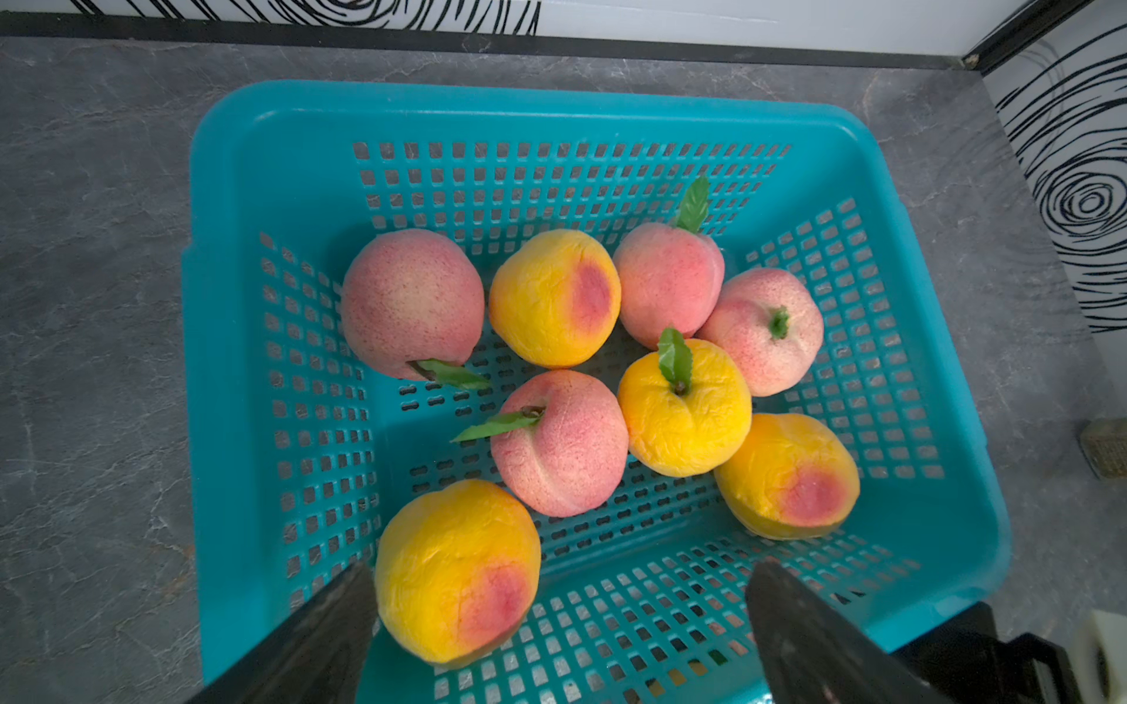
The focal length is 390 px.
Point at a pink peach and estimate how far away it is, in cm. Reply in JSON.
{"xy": [412, 297], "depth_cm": 17.8}
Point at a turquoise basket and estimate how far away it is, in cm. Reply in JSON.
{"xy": [323, 165], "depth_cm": 17.2}
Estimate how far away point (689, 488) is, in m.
0.274
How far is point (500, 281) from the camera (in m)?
0.214
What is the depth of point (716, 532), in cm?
26.5
